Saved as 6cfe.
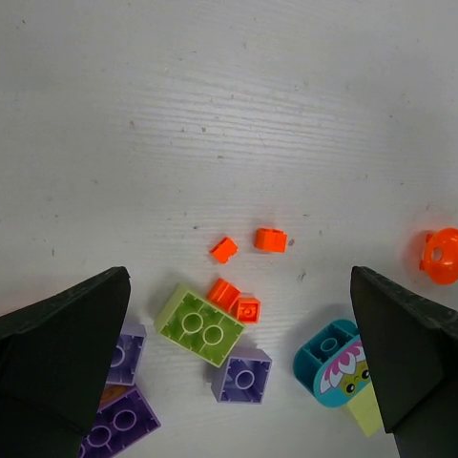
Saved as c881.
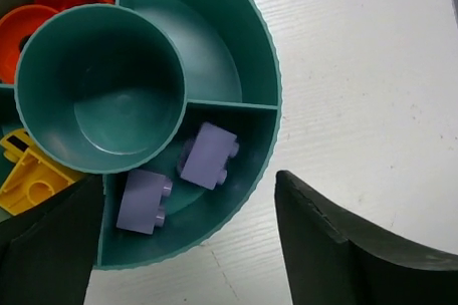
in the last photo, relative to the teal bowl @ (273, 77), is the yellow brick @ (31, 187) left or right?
left
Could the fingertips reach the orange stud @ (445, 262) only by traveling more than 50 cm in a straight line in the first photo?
no
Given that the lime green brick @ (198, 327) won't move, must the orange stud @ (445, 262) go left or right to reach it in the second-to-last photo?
left
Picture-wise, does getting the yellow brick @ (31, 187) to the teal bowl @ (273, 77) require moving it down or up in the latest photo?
up
